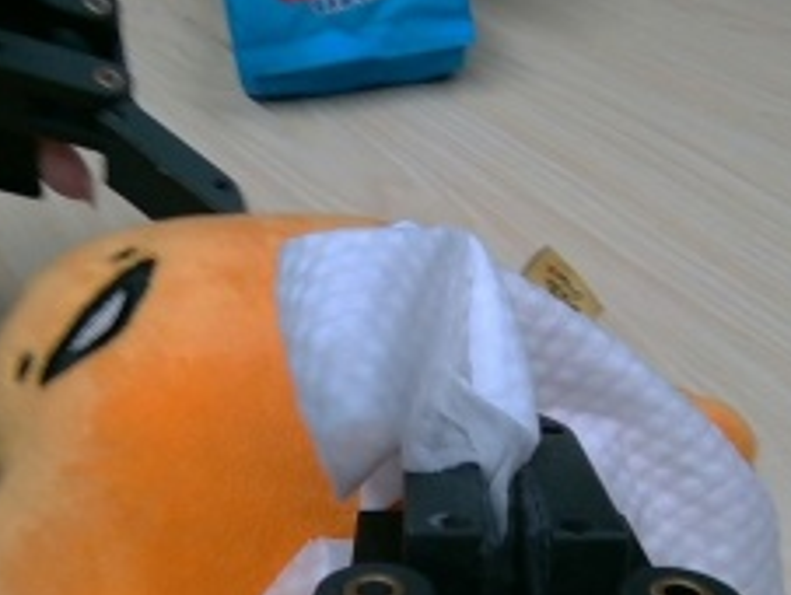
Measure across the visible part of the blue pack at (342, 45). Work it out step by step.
Real span ~ 10.7 cm
Opposite edges: (236, 45), (470, 45)
Apparent span = 470 - 236 = 234 px
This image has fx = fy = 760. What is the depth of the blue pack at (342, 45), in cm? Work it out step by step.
Depth = focal length * real span / apparent span = 760 * 10.7 / 234 = 34.8 cm
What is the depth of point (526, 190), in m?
0.308
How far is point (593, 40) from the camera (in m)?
0.399
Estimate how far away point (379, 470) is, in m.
0.094
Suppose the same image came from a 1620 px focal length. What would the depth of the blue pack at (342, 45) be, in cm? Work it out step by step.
Depth = focal length * real span / apparent span = 1620 * 10.7 / 234 = 74.1 cm
